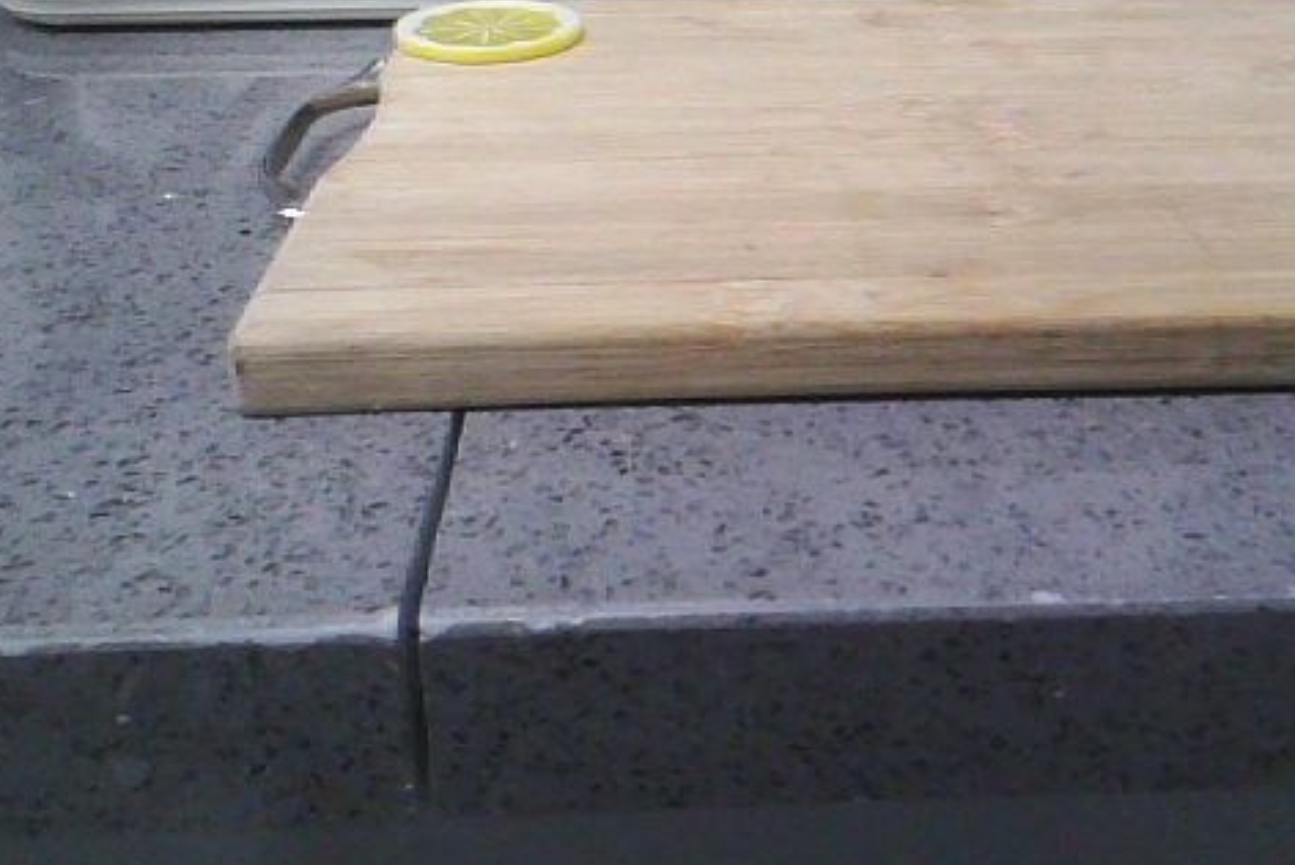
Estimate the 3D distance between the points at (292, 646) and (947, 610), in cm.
10.0
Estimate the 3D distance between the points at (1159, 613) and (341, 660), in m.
0.13
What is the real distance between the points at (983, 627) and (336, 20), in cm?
36.2
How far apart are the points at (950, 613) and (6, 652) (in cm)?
14.2
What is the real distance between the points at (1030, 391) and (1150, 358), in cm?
2.4
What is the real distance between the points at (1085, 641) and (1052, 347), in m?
0.06
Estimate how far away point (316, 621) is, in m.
0.20
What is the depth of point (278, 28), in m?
0.49
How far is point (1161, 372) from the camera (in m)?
0.26
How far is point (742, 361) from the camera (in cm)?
25.5
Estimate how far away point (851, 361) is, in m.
0.26
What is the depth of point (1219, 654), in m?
0.21
